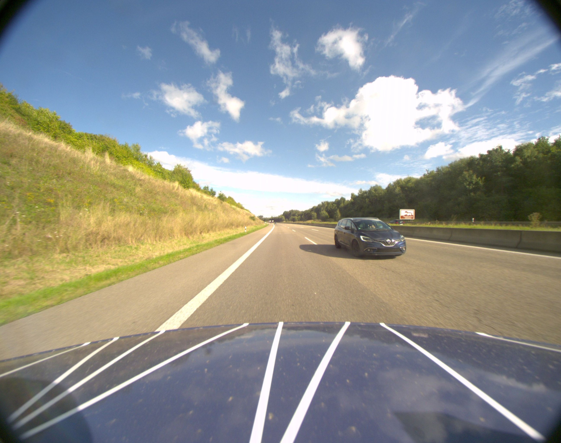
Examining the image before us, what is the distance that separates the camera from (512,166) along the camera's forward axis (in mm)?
43455

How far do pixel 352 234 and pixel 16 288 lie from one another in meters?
11.8

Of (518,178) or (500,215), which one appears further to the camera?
(518,178)

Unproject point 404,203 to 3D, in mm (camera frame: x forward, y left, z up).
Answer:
(72903, -45327, 7511)

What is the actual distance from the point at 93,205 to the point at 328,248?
48.0 ft

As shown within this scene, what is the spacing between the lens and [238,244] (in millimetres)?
14951

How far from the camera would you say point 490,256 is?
7.89 meters

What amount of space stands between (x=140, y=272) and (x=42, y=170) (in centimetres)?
1262

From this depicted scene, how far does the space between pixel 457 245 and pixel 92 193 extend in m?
23.7

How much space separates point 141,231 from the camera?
11.9 metres

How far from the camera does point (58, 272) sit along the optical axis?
6685mm

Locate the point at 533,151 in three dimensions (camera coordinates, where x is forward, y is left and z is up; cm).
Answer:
(4339, -5558, 1587)

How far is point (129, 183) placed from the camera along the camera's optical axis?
2061 cm

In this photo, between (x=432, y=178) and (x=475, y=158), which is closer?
(x=475, y=158)

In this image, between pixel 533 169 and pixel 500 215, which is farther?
pixel 533 169

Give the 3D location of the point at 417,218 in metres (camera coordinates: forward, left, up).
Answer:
(59.41, -41.06, 1.57)

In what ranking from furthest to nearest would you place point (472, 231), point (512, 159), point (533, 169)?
point (512, 159) → point (533, 169) → point (472, 231)

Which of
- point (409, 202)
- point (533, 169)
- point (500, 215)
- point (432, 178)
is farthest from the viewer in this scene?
point (409, 202)

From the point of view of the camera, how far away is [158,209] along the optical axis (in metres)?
18.4

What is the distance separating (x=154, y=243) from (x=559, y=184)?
200 ft

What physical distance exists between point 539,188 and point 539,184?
230 cm

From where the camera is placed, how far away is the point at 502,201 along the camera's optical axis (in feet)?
128

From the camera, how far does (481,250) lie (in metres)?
9.45
